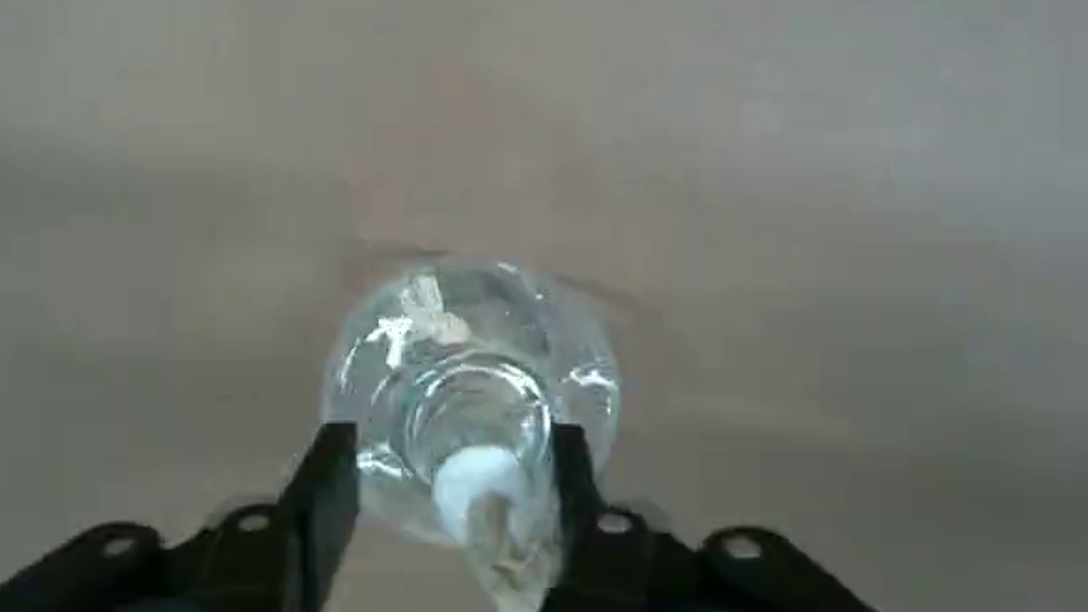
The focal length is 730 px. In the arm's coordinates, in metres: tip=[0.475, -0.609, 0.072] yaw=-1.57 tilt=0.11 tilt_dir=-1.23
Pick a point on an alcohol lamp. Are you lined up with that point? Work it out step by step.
Alcohol lamp: at (474, 400)
Spot straight below the gripper: (455, 459)
Error right in the image: about 0.005 m
Error up in the image: about 0.011 m
Image right, in the arm's axes = (cos(yaw), sin(yaw)) = (cos(-1.57), sin(-1.57)) = (0.001, -1.000)
Image up, in the arm's axes = (-sin(yaw), cos(yaw)) = (1.000, 0.001)
Move = error right * image right + error up * image up = 0.005 * (0.001, -1.000) + 0.011 * (1.000, 0.001) = (0.011, -0.005) m
Goal = tip + move = (0.475, -0.609) + (0.011, -0.005) = (0.486, -0.614) m
Distance to move = sqrt(0.011^2 + (-0.005)^2) = 0.012 m
Lined up (within 0.02 m)? 0.012 < 0.02, so yes
